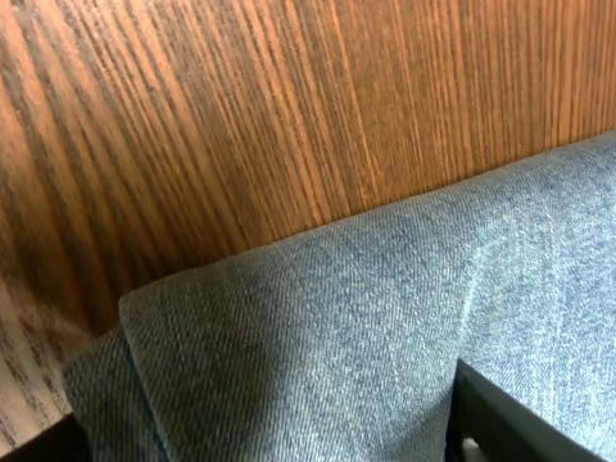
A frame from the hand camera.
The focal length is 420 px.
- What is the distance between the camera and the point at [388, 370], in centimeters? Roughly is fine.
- Somewhere near 8 cm.
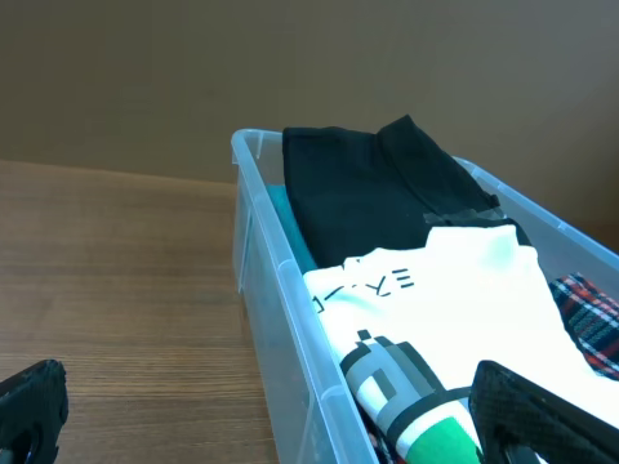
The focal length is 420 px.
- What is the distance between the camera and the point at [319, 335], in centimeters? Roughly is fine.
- Somewhere near 18 cm.
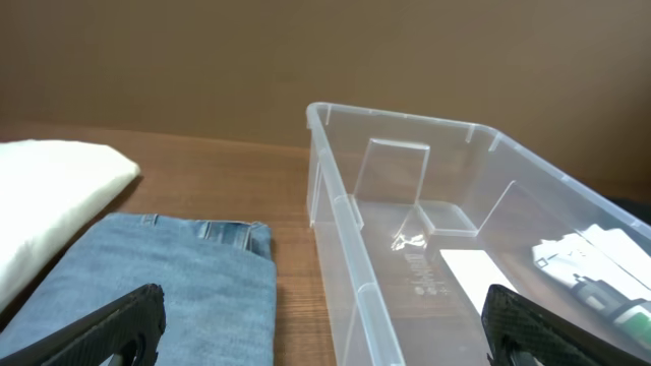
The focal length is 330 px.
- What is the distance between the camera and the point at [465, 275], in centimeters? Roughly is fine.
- Somewhere near 38 cm.
